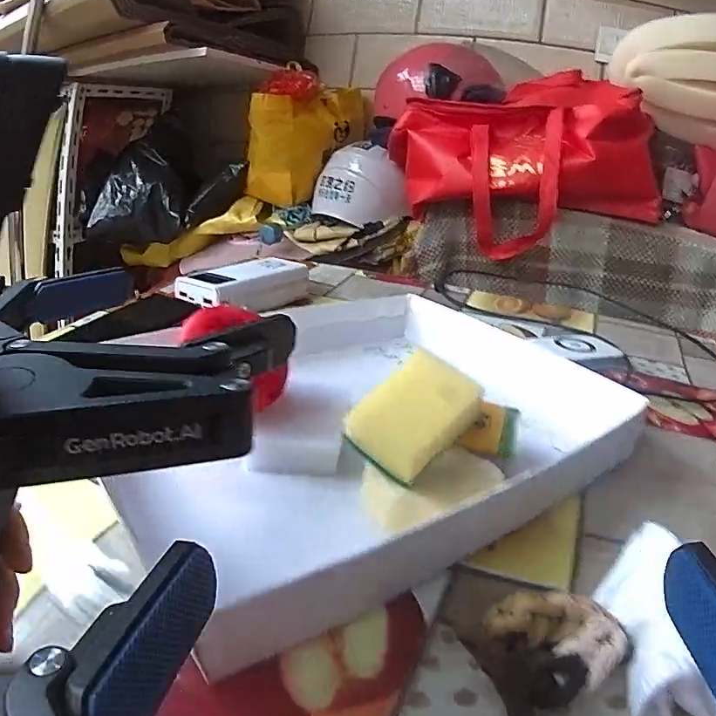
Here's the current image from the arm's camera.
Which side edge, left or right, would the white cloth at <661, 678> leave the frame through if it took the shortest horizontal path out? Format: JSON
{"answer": "right"}
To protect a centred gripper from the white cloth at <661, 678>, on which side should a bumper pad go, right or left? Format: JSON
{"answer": "right"}
